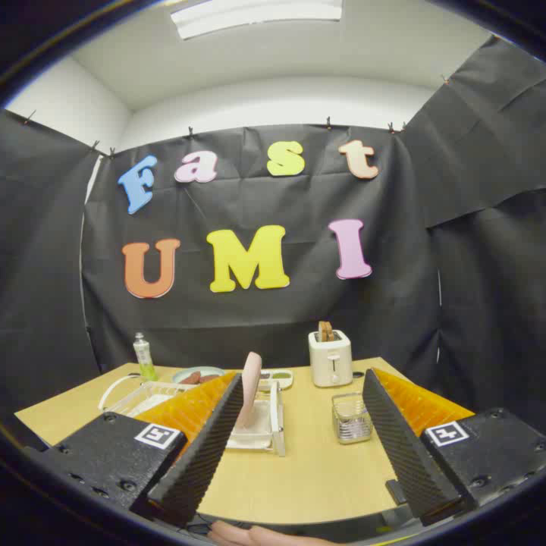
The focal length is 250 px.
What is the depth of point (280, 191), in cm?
105.9
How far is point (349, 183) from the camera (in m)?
1.096
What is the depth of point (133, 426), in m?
0.060
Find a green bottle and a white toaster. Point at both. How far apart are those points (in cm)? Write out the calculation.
Green bottle: at (143, 356), depth ≈ 66.8 cm
White toaster: at (331, 357), depth ≈ 68.0 cm
Gap in the image plane ≈ 63.5 cm
Depth gap = 68.0 − 66.8 = 1.2 cm
Straight-line distance = √(gap in the image plane² + depth gap²) = √(63.5² + 1.2²) = 63.5 cm
